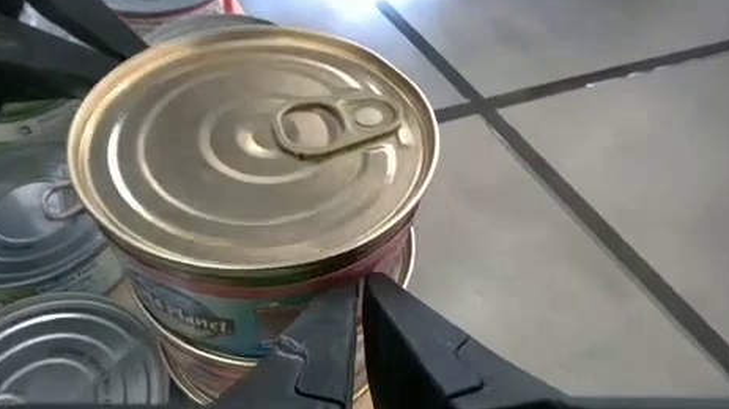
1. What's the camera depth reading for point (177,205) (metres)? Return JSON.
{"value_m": 0.10}
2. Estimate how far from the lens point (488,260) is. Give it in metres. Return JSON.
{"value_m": 1.58}
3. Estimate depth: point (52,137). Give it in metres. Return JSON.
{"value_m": 0.26}
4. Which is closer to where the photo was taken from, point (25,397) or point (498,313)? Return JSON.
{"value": "point (25,397)"}
